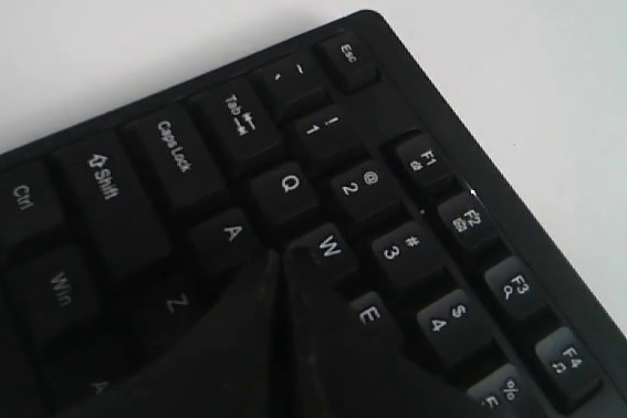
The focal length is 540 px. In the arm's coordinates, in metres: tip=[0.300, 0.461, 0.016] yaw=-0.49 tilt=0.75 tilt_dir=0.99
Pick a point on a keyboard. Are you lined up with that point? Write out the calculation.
Keyboard: pixel (80, 249)
Spot straight below the gripper: (276, 320)
Error right in the picture: about -0.047 m
Error up in the picture: about 0.016 m
Picture right, in the arm's axes = (cos(yaw), sin(yaw)) = (cos(-0.49), sin(-0.49)) = (0.882, -0.471)
Picture up, in the arm's axes = (-sin(yaw), cos(yaw)) = (0.471, 0.882)
Move = error right * picture right + error up * picture up = -0.047 * (0.882, -0.471) + 0.016 * (0.471, 0.882) = (-0.034, 0.036) m
Goal = tip + move = (0.300, 0.461) + (-0.034, 0.036) = (0.266, 0.497) m
Length of the move = sqrt((-0.034)^2 + 0.036^2) = 0.050 m
Lined up (within 0.02 m)? 0.050 >= 0.02, so no
